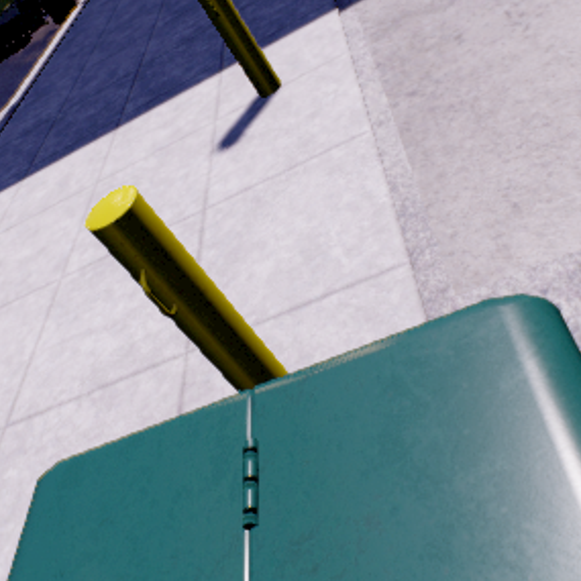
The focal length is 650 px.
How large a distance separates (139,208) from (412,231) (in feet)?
5.15

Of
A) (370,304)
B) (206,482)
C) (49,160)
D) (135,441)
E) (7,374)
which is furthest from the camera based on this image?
(49,160)

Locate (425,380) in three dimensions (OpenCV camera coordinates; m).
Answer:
(0.25, 0.16, 1.29)

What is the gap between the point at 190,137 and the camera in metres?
5.31

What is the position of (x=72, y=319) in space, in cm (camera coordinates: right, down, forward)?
(-144, 16, 429)

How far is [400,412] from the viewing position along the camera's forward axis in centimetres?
127

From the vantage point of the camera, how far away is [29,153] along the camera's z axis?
7.30 meters

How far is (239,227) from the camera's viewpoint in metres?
4.01

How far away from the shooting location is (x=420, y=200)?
3.39 meters

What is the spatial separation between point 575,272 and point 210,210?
2391 mm

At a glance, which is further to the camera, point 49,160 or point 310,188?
point 49,160

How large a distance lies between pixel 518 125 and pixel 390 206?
80 centimetres

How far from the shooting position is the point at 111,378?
12.0ft

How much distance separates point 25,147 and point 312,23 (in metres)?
3.98

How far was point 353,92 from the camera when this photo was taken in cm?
442

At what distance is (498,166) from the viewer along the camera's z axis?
3.27m

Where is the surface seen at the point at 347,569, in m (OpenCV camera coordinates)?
(0.09, 0.43, 1.13)

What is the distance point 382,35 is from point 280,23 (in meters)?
1.59

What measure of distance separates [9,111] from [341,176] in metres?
7.32

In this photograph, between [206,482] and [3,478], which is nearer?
[206,482]

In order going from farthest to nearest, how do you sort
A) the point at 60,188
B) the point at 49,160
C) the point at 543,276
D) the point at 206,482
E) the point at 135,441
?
the point at 49,160 > the point at 60,188 > the point at 543,276 > the point at 135,441 > the point at 206,482

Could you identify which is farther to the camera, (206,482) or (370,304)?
(370,304)

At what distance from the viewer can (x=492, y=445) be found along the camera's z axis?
1.15 meters
